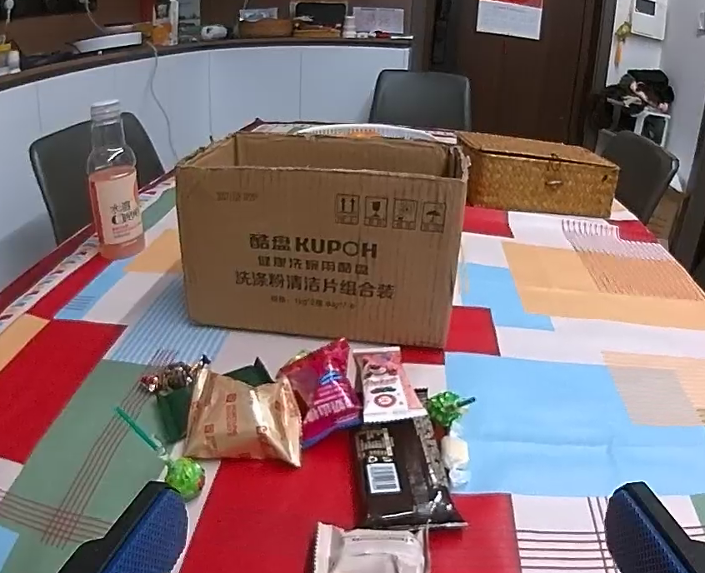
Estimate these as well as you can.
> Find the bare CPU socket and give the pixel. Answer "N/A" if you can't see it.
N/A
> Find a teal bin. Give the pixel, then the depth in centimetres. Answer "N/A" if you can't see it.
N/A
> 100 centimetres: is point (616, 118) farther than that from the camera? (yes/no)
Yes
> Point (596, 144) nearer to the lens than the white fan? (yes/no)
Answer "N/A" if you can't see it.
N/A
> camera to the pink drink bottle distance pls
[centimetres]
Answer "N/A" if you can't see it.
57.0 centimetres
